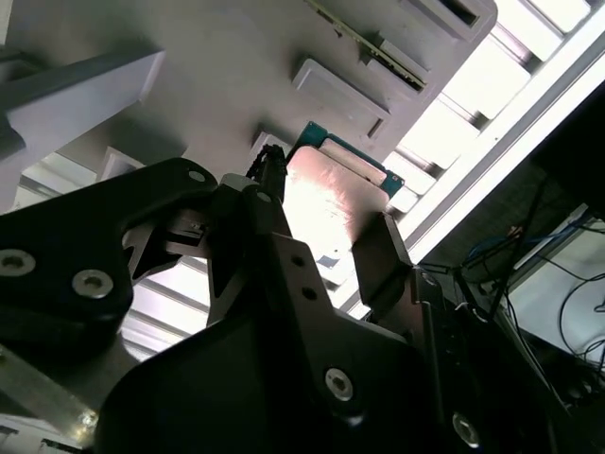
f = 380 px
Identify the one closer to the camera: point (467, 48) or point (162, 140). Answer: point (467, 48)
